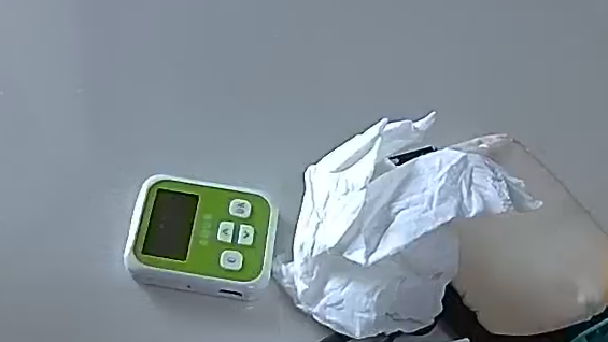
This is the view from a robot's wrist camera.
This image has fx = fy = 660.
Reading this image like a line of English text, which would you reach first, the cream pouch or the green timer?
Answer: the green timer
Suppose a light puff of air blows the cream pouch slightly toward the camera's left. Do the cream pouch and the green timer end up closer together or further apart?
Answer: closer together
